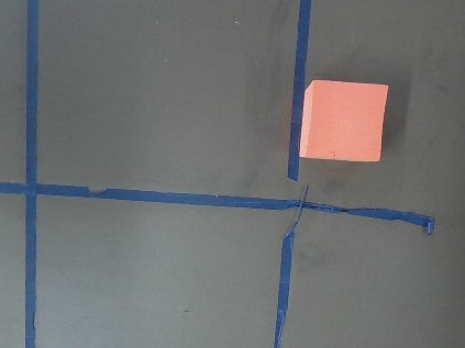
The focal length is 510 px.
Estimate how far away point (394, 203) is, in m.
0.48
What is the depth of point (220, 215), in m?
0.48
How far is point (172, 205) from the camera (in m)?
0.48
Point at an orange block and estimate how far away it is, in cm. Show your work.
Location: (343, 112)
Endpoints: (340, 159), (346, 82)
Apparent size = √((346 - 340)² + (159 - 82)²) = 77 px
True size ≈ 6.0 cm
Depth = focal length · true size / apparent size = 510 · 6.0 / 77 = 39.7 cm
